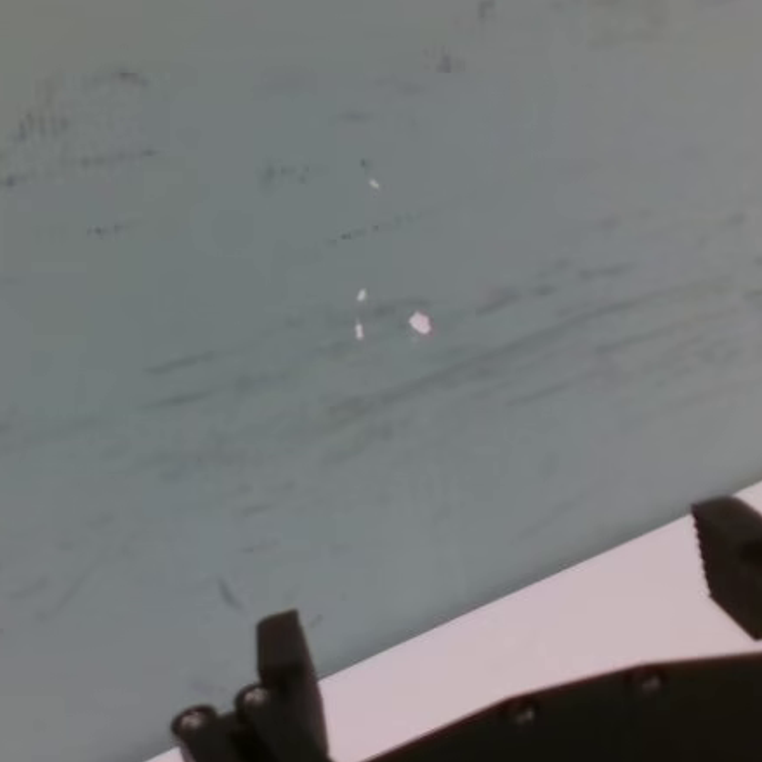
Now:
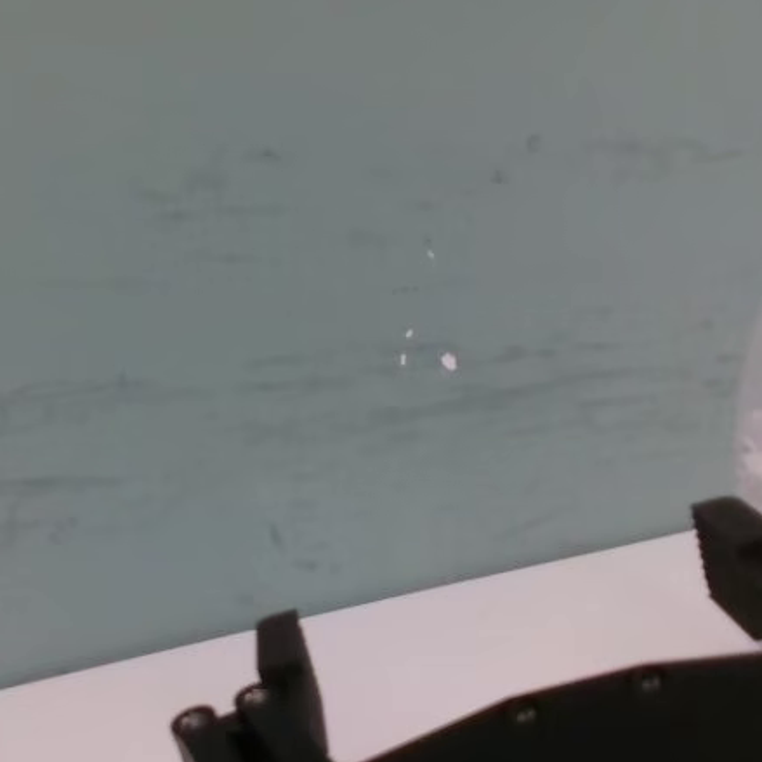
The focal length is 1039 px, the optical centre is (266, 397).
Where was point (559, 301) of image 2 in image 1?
[550, 220]
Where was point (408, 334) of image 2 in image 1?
[361, 295]
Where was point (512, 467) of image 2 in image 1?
[521, 447]
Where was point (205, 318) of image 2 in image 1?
[78, 319]
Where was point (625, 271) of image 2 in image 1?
[627, 168]
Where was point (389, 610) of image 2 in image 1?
[393, 665]
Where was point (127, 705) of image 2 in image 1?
out of view
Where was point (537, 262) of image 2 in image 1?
[514, 174]
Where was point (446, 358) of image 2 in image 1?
[417, 319]
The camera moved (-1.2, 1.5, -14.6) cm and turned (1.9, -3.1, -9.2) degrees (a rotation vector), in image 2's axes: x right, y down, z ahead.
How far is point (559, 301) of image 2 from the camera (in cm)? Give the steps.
Same point in image 1: (550, 220)
Lens distortion: small
Without the rotation = (550, 220) rotated by (-1.9, 3.1, 9.2) degrees = (632, 305)
Shift in x = 632 - 559 = 73 px
Pixels from centre = 632 - 266 = 366 px
Depth = (focal length * move right - pixels from centre * move ahead) / shift = (1039 * (-1.2) - 366 * (-14.6)) / 73 = (-1246.8 - (-5343.6)) / 73 = 4096.8 / 73 = 56.1 cm
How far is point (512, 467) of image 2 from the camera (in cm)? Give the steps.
Same point in image 1: (521, 447)
Lens distortion: small
Without the rotation = (521, 447) rotated by (-1.9, 3.1, 9.2) degrees = (568, 528)
Shift in y = 528 - 467 = 61 px
Pixels from centre = 528 - 397 = 131 px
Depth = (focal length * move down - pixels from centre * move ahead) / shift = (1039 * 1.5 - 131 * (-14.6)) / 61 = (1558.5 - (-1912.6)) / 61 = 3471.1 / 61 = 56.9 cm
